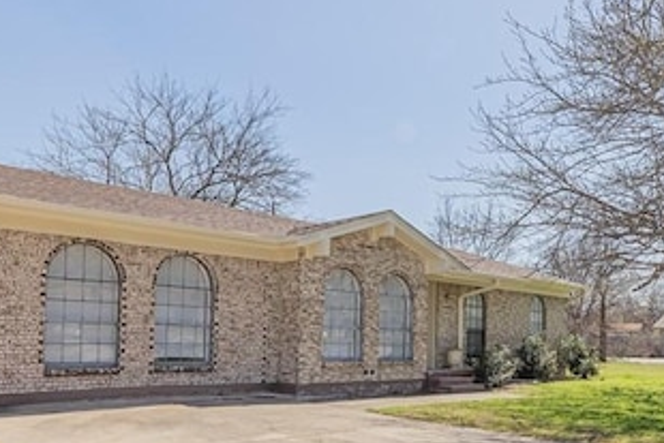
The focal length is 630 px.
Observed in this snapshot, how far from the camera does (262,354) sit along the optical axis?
41.5 ft

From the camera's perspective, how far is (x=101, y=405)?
9.71 metres

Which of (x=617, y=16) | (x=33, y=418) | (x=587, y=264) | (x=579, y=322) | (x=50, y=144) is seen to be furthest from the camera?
(x=579, y=322)

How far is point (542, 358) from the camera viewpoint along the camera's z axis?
18353 mm

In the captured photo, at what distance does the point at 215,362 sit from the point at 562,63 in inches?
316

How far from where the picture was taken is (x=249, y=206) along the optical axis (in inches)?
1168

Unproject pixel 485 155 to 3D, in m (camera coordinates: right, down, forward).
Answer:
(2.76, -1.13, 11.85)

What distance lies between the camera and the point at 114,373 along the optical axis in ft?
34.8

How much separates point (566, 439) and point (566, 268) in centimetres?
518

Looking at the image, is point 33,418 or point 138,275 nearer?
point 33,418

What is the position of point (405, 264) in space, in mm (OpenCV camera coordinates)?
(1679, 1049, 14587)

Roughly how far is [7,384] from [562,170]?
9.82 m

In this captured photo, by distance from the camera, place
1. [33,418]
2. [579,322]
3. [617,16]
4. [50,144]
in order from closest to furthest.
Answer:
[33,418]
[617,16]
[50,144]
[579,322]

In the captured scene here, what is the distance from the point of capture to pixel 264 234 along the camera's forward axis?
1259cm

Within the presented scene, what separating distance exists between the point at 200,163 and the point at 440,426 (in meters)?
22.5

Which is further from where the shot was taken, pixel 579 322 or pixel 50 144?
pixel 579 322

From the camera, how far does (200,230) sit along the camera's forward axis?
37.6ft

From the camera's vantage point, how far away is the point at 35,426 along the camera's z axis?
25.6 feet

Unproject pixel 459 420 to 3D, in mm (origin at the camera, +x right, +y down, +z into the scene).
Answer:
(1969, 3112, 9539)

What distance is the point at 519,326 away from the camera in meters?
19.4

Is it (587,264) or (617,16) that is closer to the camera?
(617,16)

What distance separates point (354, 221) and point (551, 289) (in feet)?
32.7

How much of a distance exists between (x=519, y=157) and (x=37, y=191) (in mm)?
8294
